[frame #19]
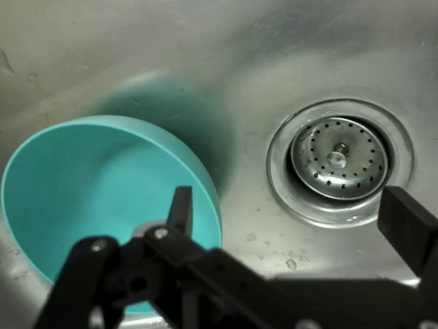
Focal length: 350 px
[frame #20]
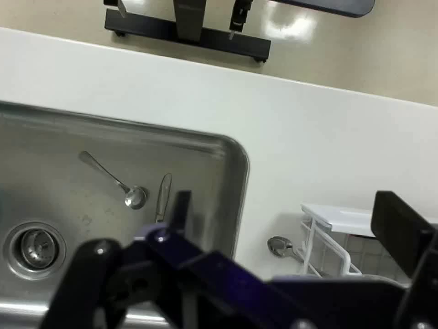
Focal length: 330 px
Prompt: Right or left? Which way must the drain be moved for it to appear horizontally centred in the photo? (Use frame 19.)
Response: Left.

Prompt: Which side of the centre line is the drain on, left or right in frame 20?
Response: Left.

